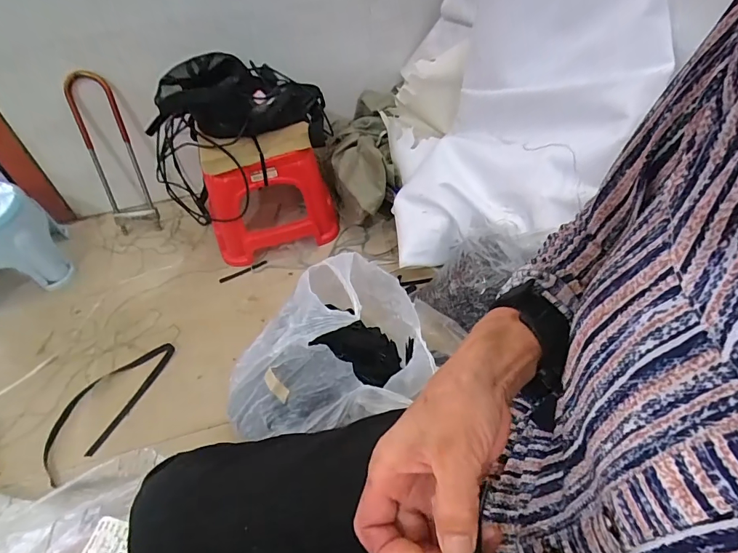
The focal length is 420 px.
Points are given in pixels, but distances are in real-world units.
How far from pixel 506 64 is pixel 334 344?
0.708 m

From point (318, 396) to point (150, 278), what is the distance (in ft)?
2.236

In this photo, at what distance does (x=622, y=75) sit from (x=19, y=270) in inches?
54.41

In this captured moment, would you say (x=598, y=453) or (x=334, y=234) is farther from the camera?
(x=334, y=234)

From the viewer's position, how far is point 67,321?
1.004 meters

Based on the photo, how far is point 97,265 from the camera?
1.126 metres

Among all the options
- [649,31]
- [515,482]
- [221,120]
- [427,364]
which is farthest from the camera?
[221,120]

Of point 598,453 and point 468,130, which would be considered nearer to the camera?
point 598,453

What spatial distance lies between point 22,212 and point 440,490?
117.1cm

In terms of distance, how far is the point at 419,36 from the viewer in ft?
4.727

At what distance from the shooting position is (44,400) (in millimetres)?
873

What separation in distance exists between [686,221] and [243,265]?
1012mm

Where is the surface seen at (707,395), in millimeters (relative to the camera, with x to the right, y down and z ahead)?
(128, 45, 159)

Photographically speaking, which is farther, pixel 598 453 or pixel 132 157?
pixel 132 157

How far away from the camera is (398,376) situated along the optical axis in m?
0.623

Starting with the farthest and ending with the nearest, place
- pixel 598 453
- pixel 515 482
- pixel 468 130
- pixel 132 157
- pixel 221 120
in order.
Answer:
pixel 132 157, pixel 468 130, pixel 221 120, pixel 515 482, pixel 598 453

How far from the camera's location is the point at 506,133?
95.0 centimetres

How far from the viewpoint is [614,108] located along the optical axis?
2.595ft

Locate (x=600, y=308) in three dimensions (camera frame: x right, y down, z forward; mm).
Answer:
(114, 16, 208)

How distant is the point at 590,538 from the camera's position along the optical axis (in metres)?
0.227

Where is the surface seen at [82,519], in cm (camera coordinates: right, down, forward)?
(-37.2, 31.5, 54.8)

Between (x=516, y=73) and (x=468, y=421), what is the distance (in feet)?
2.945

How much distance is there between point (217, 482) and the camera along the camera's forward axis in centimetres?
33.5
